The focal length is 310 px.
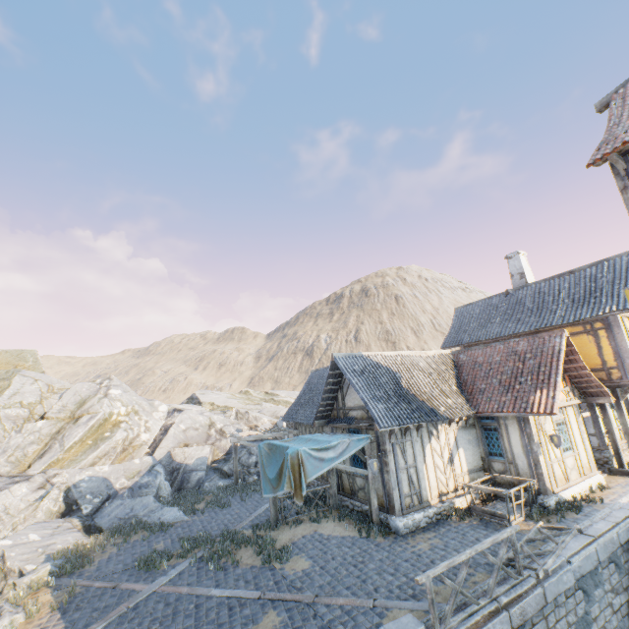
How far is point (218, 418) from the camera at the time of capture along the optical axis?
2512cm

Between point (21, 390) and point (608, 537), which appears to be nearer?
point (608, 537)

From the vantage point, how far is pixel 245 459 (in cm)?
2083

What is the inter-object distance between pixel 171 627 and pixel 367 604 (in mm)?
4483

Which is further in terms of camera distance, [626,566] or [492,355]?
[492,355]

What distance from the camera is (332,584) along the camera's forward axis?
8.15 meters

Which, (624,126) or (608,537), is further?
(608,537)

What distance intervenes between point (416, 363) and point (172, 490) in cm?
1589

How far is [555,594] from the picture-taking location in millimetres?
7402

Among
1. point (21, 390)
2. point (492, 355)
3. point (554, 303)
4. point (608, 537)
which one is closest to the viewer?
point (608, 537)

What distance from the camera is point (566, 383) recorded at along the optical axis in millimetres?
13680

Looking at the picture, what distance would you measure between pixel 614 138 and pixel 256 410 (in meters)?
31.7

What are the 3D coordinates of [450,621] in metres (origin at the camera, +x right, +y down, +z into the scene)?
(2.68, 6.05, 6.20)

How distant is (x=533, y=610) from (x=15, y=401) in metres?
27.2

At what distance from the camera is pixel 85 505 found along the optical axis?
14.9 metres

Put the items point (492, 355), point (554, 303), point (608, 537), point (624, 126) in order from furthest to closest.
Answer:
point (554, 303)
point (492, 355)
point (608, 537)
point (624, 126)

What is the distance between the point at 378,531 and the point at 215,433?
15.8 m

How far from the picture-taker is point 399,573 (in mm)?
8328

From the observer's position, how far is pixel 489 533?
10.0m

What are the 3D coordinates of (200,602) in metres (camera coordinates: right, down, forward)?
(-2.89, 7.29, 7.95)

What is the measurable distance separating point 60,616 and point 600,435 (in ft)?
69.3

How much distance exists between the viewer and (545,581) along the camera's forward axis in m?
7.43

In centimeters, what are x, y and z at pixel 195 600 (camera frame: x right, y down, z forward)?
(-307, 734, 809)
